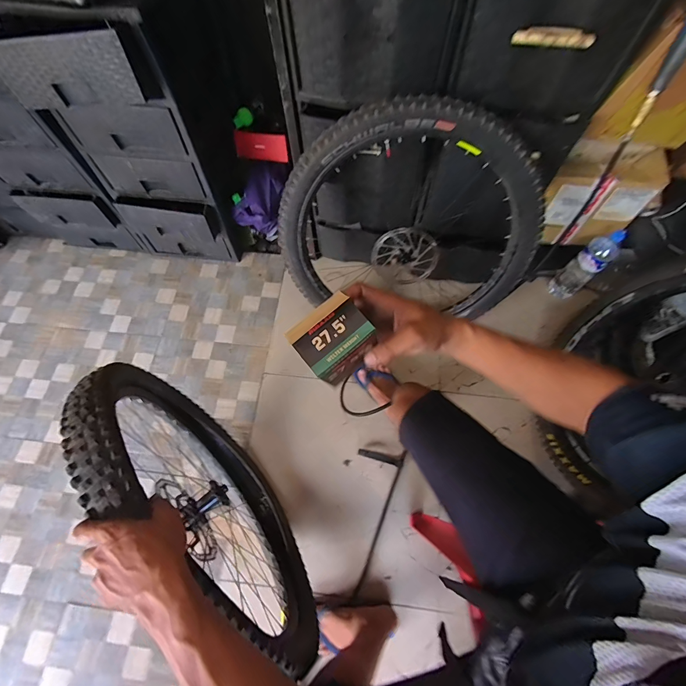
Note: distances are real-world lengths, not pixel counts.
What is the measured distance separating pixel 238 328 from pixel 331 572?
2.668 ft

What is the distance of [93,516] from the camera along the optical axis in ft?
1.351

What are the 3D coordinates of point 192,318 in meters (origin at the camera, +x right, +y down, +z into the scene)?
(-0.546, -0.090, 1.243)

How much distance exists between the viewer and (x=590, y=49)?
2.104 feet

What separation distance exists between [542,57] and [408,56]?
256 mm

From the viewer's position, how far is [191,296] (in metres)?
1.278

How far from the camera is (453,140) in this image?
753 millimetres

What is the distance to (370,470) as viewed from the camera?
1.037m

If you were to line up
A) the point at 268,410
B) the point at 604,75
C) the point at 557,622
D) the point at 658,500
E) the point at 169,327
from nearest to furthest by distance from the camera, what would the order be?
the point at 658,500 < the point at 557,622 < the point at 604,75 < the point at 268,410 < the point at 169,327

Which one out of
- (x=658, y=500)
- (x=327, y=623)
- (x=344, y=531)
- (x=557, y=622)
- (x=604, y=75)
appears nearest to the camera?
(x=658, y=500)

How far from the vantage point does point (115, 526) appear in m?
0.384

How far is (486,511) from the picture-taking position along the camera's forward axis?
0.523 metres

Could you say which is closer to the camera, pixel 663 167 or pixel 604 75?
pixel 604 75

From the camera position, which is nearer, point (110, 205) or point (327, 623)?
point (327, 623)

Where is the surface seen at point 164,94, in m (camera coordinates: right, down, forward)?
(-0.422, -0.586, 0.807)

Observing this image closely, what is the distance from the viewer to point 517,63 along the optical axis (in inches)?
26.95

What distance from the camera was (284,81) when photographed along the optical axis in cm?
76.4

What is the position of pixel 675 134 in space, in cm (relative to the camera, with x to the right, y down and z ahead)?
(81.8, -51.4, 84.2)

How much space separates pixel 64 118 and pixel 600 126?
52.07 inches

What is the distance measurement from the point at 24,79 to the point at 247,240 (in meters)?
0.687

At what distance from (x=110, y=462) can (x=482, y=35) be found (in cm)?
96.8

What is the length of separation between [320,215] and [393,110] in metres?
0.483

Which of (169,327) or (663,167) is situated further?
(169,327)
